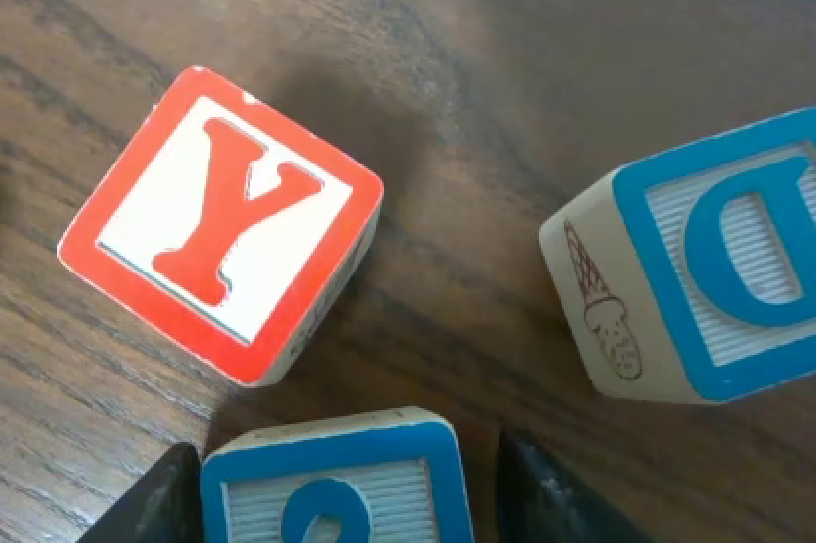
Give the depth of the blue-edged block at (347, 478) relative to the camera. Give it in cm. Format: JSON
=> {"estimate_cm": 7}
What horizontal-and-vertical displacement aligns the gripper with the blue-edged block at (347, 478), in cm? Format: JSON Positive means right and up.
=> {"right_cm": 0, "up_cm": 2}
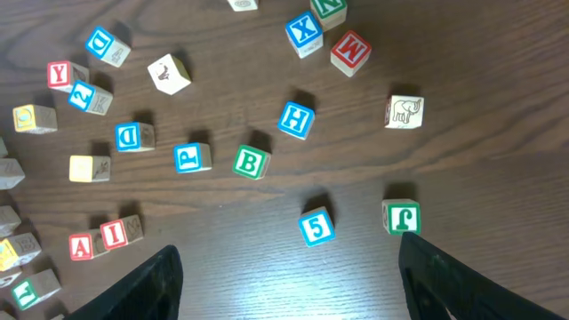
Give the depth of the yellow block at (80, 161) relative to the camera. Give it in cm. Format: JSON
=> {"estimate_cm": 34}
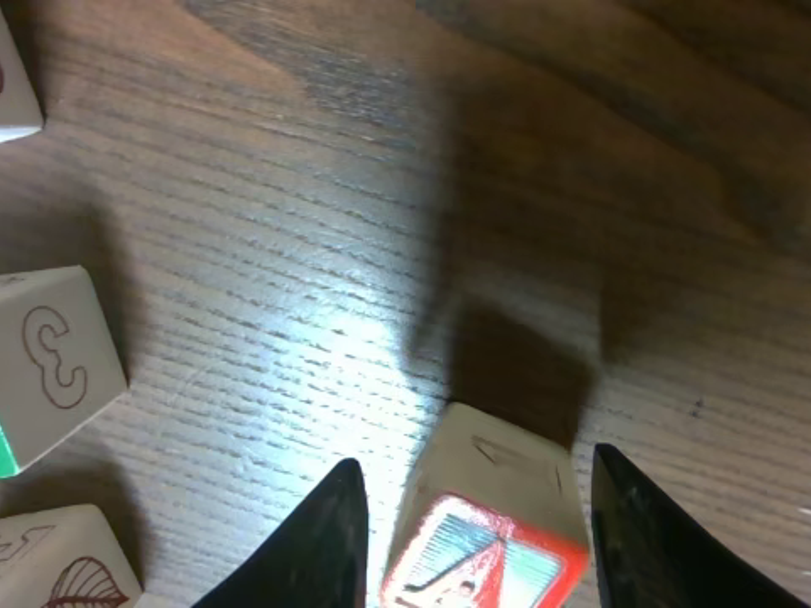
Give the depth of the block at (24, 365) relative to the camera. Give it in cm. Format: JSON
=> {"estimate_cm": 9}
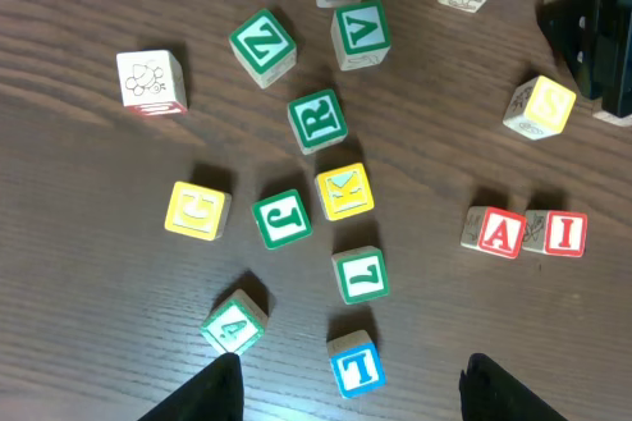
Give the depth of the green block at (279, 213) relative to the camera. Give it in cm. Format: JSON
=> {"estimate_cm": 25}
